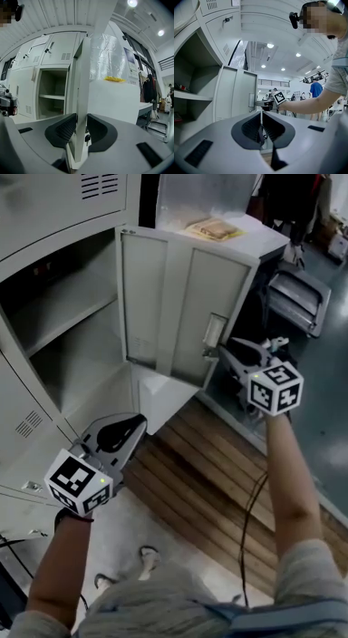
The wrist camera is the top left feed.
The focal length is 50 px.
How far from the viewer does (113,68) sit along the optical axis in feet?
1.365

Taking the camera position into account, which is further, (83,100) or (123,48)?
(123,48)

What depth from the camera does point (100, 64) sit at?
1.297 ft

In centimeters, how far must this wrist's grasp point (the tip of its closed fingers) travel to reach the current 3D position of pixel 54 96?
31.7

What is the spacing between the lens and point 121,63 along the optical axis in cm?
44.7

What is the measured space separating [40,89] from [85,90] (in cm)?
43.8

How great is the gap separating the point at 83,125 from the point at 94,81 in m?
0.228

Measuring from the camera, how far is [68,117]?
84 mm

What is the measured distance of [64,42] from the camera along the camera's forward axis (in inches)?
14.04

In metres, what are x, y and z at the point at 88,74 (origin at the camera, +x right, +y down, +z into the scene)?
(0.004, -0.028, 0.115)

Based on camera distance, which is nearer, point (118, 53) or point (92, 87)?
point (92, 87)

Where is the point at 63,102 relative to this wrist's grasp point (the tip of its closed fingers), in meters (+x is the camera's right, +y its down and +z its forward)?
(-0.327, 0.164, 0.573)

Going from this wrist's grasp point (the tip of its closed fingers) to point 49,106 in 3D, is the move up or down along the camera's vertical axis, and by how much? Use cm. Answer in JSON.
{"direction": "down", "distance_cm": 17.5}

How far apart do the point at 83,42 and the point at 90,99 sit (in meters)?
0.249

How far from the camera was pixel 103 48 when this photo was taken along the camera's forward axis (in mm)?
433

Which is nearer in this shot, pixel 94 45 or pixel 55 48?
pixel 55 48

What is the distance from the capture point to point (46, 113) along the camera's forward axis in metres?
0.408

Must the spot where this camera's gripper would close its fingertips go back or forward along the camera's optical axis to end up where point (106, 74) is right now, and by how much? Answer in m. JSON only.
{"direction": "forward", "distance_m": 0.291}

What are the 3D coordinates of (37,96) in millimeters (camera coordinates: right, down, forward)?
(-380, 69, 295)

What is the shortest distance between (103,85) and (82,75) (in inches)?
8.35

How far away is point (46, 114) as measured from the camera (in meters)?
0.380

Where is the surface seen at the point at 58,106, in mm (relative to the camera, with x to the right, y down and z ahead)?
(-408, 294, 660)

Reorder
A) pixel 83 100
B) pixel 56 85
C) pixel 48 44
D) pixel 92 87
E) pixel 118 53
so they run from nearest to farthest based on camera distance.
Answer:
pixel 83 100, pixel 92 87, pixel 48 44, pixel 118 53, pixel 56 85

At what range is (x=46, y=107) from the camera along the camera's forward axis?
0.426 metres

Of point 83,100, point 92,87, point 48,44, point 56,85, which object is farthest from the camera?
point 56,85

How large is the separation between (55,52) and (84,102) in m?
0.463

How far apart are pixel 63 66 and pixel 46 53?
0.236 meters
